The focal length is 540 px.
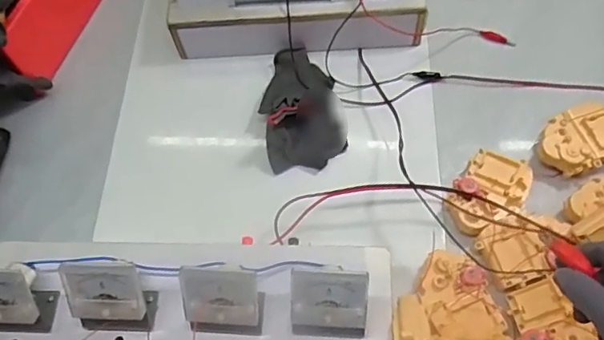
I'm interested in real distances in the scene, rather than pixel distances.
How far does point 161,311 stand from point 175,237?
125 mm

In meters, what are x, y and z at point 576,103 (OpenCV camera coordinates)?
(0.334, -0.081, 0.657)

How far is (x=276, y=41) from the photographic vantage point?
0.697 m

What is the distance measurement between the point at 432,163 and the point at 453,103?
8.4 centimetres

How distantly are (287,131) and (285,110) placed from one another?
25 millimetres

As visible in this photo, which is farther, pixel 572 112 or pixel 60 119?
pixel 60 119

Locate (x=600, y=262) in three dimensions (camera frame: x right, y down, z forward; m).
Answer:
(0.220, 0.068, 0.398)

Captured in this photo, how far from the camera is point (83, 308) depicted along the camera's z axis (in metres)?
0.469

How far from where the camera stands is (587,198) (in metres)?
0.571

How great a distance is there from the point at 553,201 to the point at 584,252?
0.719 ft

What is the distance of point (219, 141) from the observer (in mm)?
676

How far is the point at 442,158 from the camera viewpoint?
0.642 meters

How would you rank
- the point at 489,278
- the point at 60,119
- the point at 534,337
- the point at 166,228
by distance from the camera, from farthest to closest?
the point at 60,119 > the point at 166,228 > the point at 489,278 > the point at 534,337

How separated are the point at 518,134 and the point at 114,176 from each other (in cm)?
49.5

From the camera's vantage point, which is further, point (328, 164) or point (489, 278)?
point (328, 164)

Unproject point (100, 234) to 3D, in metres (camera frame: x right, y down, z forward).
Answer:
(-0.231, 0.074, 0.617)

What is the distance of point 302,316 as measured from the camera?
45.8 cm

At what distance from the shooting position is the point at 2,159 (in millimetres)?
667

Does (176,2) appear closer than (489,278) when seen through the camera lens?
No

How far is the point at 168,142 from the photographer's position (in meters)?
0.676

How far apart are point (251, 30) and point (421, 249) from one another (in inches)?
13.71

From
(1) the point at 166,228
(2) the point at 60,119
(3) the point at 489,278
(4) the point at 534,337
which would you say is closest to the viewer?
(4) the point at 534,337

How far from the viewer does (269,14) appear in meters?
0.663
